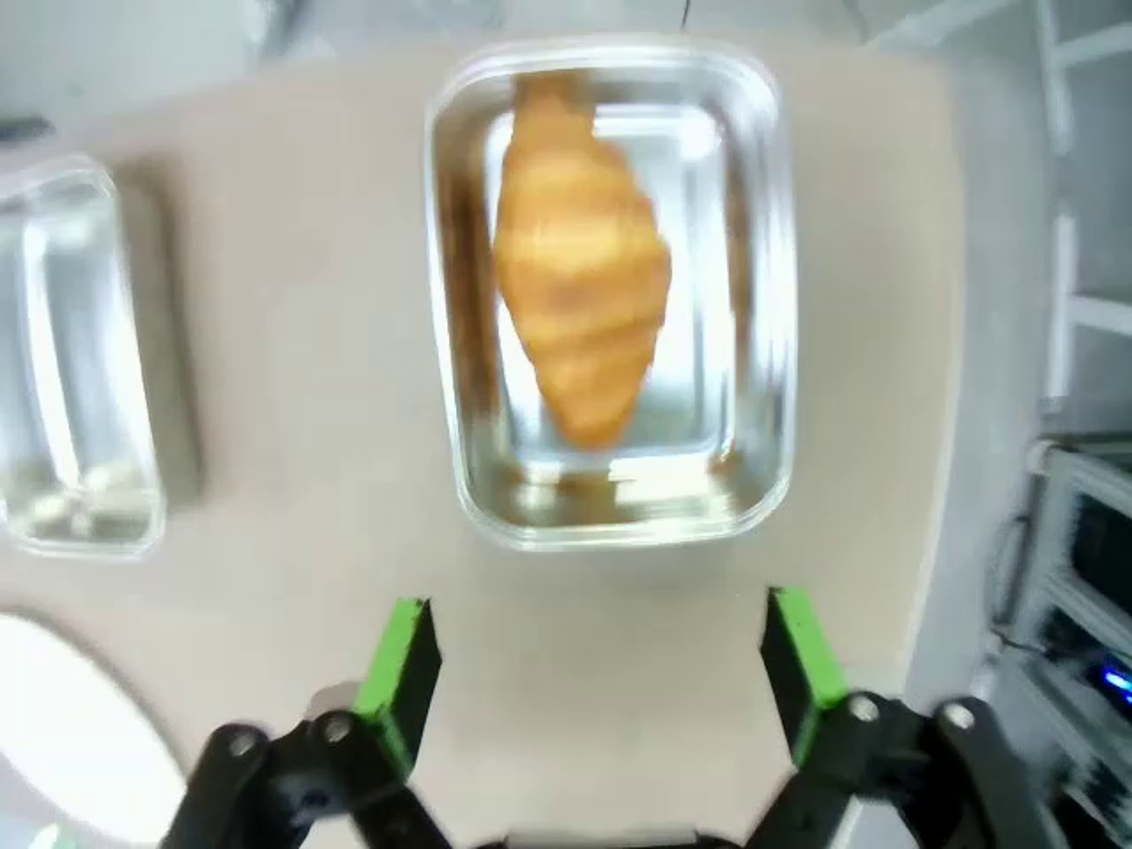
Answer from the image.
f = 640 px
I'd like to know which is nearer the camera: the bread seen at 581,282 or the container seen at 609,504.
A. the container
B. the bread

B

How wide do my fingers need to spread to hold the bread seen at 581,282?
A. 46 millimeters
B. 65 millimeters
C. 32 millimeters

B

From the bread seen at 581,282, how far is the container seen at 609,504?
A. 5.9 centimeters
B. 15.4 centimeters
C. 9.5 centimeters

C

